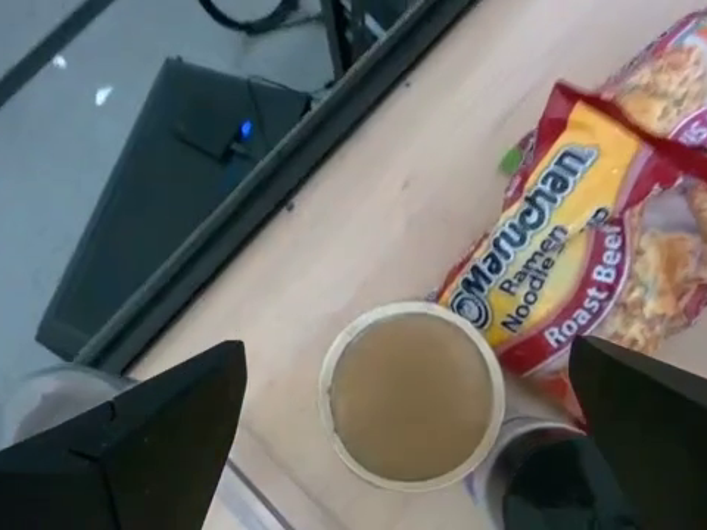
For the fingers to point straight at the tan lid, how much horizontal and vertical travel is needed in centimeters?
right 0.7, down 3.2
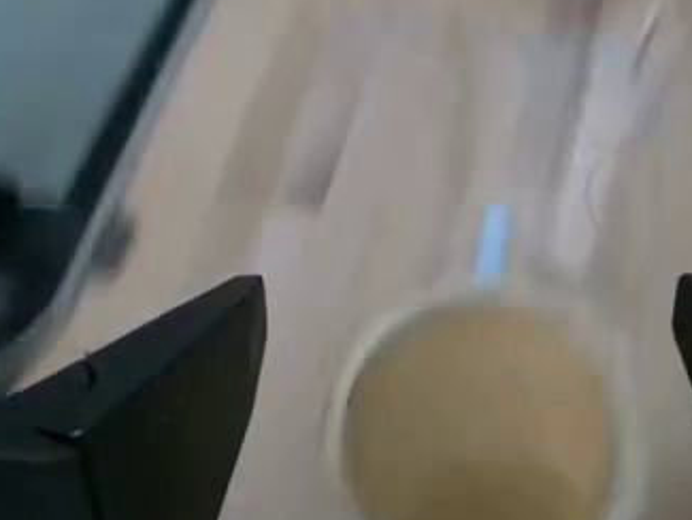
For the fingers to point straight at the cup at (478, 423), how much horizontal and vertical travel is needed in centimeters?
right 0.3, down 3.0
